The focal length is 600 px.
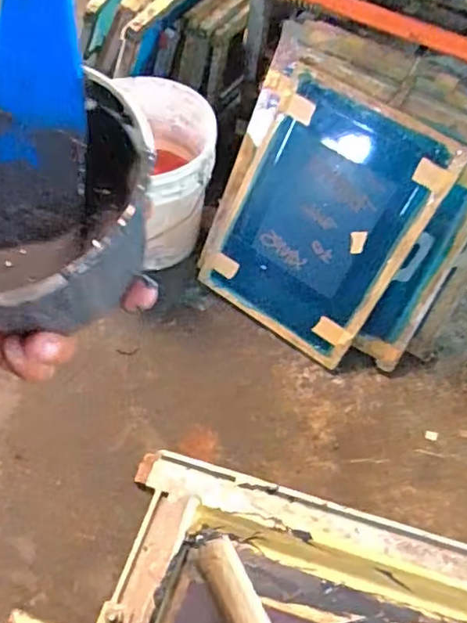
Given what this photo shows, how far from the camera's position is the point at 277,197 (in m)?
1.457

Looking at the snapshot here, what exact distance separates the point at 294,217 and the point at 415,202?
295 millimetres

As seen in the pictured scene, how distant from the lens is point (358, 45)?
59.02 inches

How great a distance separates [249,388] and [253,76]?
40.60 inches

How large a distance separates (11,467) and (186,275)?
652 millimetres

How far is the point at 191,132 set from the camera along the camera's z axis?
156.3cm

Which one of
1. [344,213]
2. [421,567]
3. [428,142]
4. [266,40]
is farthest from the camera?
[266,40]

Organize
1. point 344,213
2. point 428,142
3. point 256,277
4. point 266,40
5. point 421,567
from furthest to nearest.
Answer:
point 266,40, point 256,277, point 344,213, point 428,142, point 421,567

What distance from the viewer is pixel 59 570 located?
1.169m

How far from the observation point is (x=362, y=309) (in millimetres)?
1377

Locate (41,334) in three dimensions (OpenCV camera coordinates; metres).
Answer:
(-0.086, 0.010, 0.266)

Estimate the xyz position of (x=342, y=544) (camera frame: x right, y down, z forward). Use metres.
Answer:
(0.096, 0.205, 0.521)

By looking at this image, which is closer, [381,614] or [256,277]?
[381,614]

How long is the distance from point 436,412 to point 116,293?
1.262 m

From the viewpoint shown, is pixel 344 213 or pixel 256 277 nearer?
pixel 344 213

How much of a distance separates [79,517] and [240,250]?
0.734 meters

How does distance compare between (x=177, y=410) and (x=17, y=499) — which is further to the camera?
(x=177, y=410)

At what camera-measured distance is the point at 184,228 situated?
4.981ft

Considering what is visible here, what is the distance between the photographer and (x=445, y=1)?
5.299ft

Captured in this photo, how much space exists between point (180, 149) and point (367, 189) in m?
0.558

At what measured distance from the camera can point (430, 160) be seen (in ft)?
3.999

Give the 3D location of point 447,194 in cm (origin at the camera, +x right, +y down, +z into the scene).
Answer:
(44.8, -24.4, 126.2)

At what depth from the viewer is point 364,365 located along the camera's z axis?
1459 mm
